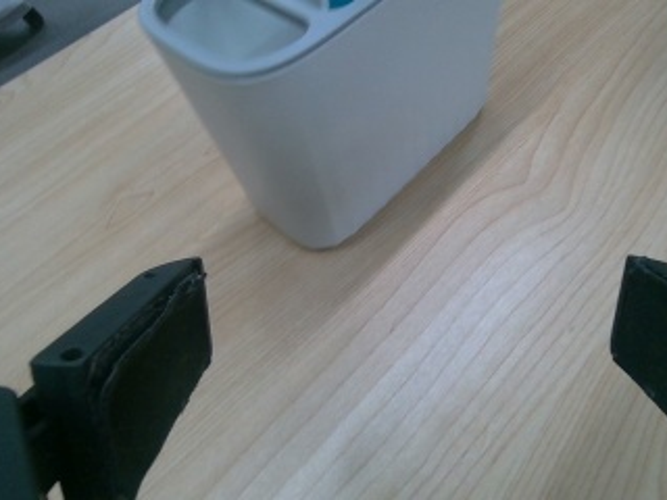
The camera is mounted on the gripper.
Range to the surface at (x=507, y=307)? Reply in plain English.
Its depth is about 19.8 centimetres.
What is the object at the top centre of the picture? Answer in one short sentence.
It is a pale grey or white container with compartments in its top.
I need to know which of the surface at (x=276, y=144) and the surface at (x=11, y=148) is farther from the camera. Reply in plain English.
The surface at (x=11, y=148) lies farther out.
Range to the holder near (x=326, y=103)? Reply in plain English.
I'd say 15.6 centimetres.
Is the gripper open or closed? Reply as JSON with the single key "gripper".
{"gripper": "open"}
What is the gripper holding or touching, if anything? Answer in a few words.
Nothing at all
How far does the surface at (x=284, y=232) lie from the point of view of this shot? Reply in plain English.
The depth is 23.1 centimetres.
